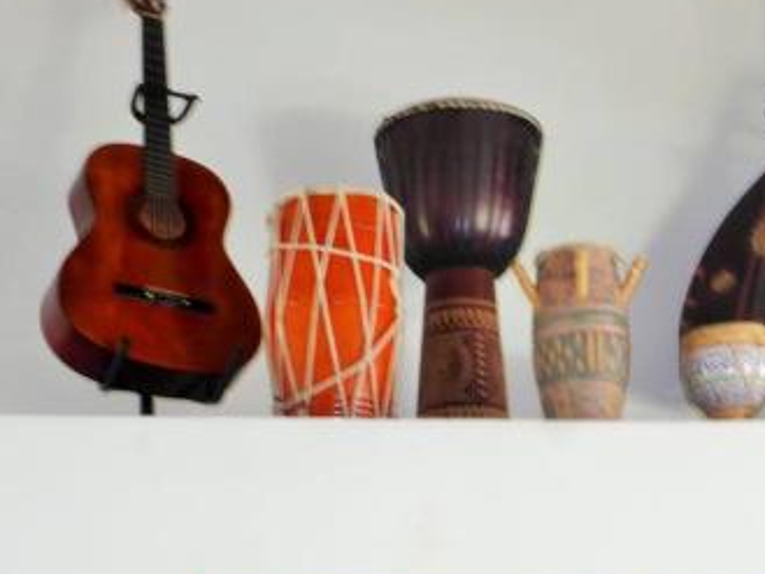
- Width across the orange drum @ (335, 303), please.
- 0.24 m
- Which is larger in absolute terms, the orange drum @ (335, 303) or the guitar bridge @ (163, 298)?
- The orange drum
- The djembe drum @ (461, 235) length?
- 0.60 m
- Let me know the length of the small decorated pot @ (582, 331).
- 0.32 m
